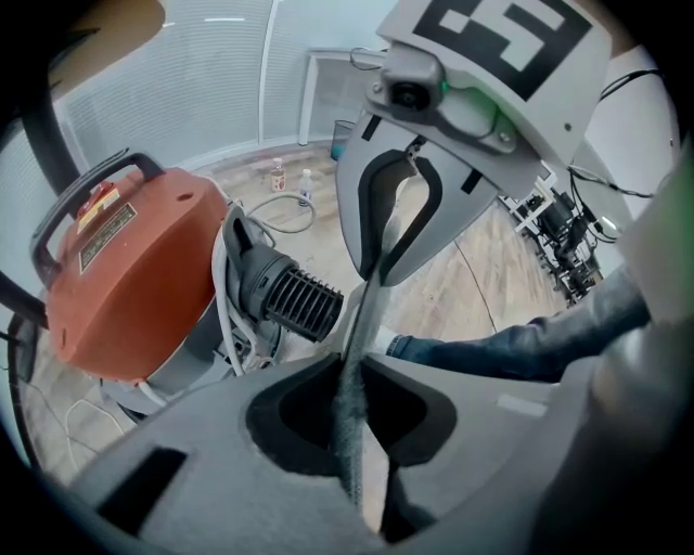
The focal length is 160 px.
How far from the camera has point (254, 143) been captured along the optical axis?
2.931 ft

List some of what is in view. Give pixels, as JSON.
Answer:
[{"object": "vacuum cleaner", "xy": [130, 270]}]

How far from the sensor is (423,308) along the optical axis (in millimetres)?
624

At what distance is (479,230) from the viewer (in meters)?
1.206

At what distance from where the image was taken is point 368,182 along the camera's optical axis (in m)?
0.096

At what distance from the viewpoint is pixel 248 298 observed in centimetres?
10.6

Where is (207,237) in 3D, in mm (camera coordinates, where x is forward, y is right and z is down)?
(91, -96, -24)

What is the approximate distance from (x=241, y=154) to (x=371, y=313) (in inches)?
53.60

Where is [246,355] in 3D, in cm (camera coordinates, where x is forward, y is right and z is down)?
(13.4, -9.7, 7.9)

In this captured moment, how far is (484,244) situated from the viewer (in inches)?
43.31

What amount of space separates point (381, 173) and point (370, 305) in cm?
9.7

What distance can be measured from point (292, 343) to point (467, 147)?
1.693ft

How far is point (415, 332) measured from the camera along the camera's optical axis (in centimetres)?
56.2

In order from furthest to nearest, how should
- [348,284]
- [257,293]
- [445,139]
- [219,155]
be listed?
[219,155] > [348,284] > [257,293] > [445,139]

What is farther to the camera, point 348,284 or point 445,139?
point 348,284

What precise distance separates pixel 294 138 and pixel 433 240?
1545mm

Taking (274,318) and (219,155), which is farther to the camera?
(219,155)

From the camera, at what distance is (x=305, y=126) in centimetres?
100.4
